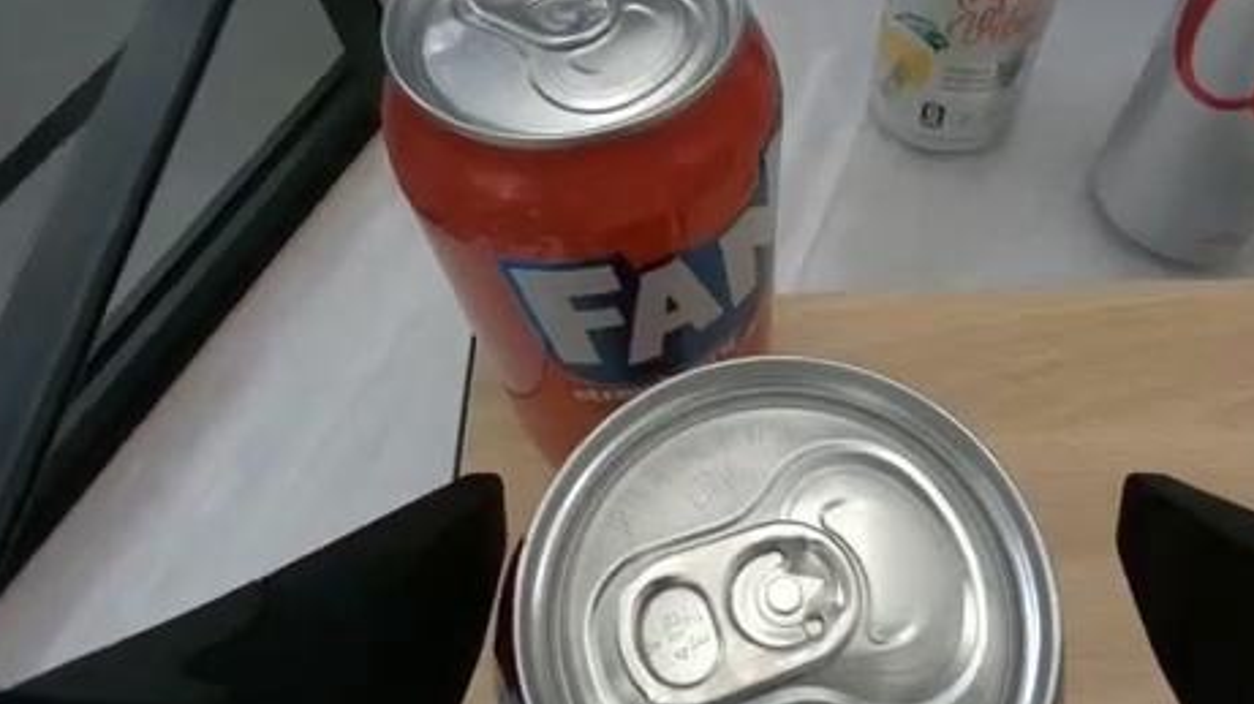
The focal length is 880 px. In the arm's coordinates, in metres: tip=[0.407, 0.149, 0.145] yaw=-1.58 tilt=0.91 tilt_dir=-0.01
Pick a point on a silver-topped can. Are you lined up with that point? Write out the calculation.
Silver-topped can: pixel (782, 607)
Where the gripper would land if lowered straight down: (804, 510)
Offset right in the image ~ -0.004 m
Offset up in the image ~ -0.016 m
Image right, in the arm's axes = (cos(yaw), sin(yaw)) = (cos(-1.58), sin(-1.58)) = (-0.009, -1.000)
Image up, in the arm's axes = (-sin(yaw), cos(yaw)) = (1.000, -0.009)
Move = offset right * image right + offset up * image up = -0.004 * (-0.009, -1.000) + (-0.016) * (1.000, -0.009) = (-0.016, 0.004) m
Goal = tip + move = (0.407, 0.149) + (-0.016, 0.004) = (0.391, 0.153) m
Length of the move = sqrt((-0.016)**2 + 0.004**2) = 0.016 m
Lined up (within 0.02 m)? 0.016 < 0.02, so yes
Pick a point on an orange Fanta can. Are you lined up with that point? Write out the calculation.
Orange Fanta can: pixel (580, 159)
Where the gripper would land if lowered straight down: (804, 510)
Offset right in the image ~ -0.030 m
Offset up in the image ~ 0.047 m
Image right, in the arm's axes = (cos(yaw), sin(yaw)) = (cos(-1.58), sin(-1.58)) = (-0.009, -1.000)
Image up, in the arm's axes = (-sin(yaw), cos(yaw)) = (1.000, -0.009)
Move = offset right * image right + offset up * image up = -0.030 * (-0.009, -1.000) + 0.047 * (1.000, -0.009) = (0.047, 0.030) m
Goal = tip + move = (0.407, 0.149) + (0.047, 0.030) = (0.454, 0.179) m
Length of the move = sqrt(0.047**2 + 0.030**2) = 0.056 m
Lined up (within 0.02 m)? 0.056 >= 0.02, so no
